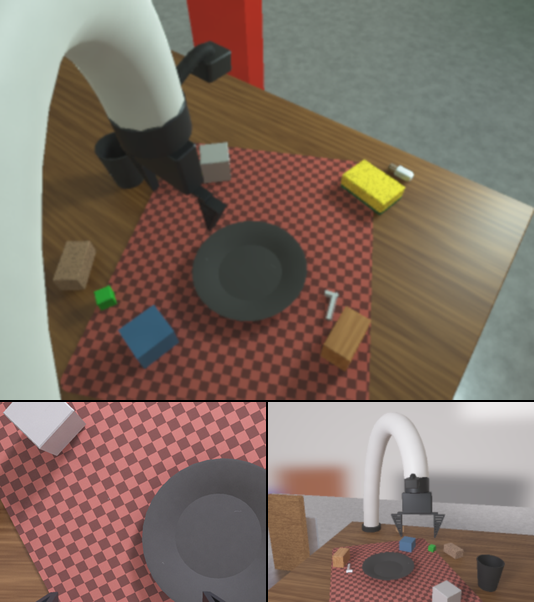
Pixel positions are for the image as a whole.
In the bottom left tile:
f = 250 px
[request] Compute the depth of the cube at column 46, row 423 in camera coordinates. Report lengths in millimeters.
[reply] Approx. 224 millimeters.
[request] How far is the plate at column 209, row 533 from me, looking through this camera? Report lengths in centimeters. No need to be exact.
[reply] Approx. 26 centimeters.
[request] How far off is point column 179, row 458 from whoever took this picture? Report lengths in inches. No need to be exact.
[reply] Approx. 10 inches.
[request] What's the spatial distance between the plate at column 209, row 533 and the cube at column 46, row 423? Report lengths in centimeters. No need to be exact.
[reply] Approx. 19 centimeters.
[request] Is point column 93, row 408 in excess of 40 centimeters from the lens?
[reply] No.
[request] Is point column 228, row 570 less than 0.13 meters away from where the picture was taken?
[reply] No.
